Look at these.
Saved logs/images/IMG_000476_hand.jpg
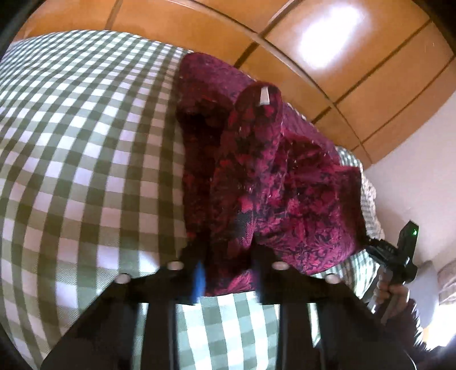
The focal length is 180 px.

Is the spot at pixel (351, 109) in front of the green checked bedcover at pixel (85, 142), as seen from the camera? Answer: No.
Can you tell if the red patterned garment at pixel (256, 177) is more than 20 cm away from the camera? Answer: No.
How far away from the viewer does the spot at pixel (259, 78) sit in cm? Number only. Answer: 46.3
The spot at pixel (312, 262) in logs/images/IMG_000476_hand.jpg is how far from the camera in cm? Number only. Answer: 16.3
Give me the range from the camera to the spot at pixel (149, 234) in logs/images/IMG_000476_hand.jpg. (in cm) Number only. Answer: 11.5
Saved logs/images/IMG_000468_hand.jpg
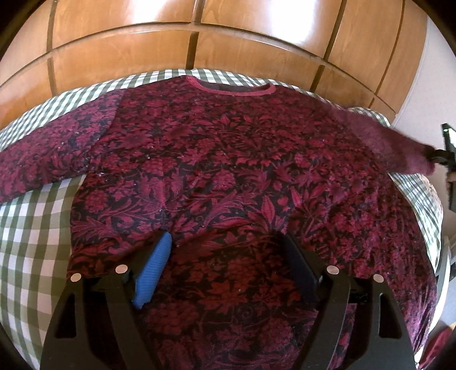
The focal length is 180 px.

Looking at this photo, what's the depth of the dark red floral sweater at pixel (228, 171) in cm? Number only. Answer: 14.0
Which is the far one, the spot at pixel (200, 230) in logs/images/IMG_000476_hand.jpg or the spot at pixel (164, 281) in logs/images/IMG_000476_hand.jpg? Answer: spot at pixel (200, 230) in logs/images/IMG_000476_hand.jpg
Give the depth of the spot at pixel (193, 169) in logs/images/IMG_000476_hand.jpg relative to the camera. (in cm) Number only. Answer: 15.7
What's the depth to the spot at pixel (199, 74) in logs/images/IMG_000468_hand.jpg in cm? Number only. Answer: 31.9
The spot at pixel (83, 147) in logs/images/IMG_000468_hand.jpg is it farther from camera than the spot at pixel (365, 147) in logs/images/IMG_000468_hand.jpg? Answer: No.
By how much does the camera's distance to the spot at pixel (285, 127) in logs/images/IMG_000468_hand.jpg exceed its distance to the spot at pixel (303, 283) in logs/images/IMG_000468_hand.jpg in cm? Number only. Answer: 13.0
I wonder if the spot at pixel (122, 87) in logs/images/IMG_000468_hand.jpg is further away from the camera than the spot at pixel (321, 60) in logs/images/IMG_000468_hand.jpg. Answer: No.
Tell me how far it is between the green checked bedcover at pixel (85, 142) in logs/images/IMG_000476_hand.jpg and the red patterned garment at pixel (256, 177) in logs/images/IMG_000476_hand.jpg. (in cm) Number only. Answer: 14.9
